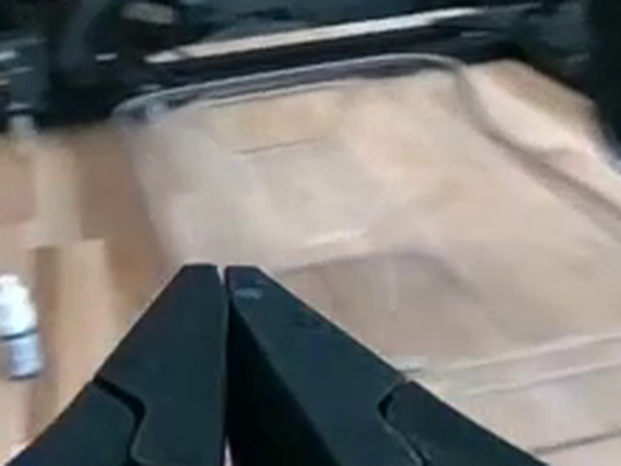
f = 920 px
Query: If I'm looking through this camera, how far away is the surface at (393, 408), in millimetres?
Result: 73 millimetres
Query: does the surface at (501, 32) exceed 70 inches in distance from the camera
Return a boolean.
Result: false
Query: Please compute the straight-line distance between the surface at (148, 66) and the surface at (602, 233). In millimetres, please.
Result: 411 millimetres
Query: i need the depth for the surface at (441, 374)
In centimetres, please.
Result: 41.6 centimetres
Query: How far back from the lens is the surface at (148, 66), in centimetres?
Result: 77.9 centimetres
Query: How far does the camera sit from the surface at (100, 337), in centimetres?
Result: 44.5 centimetres
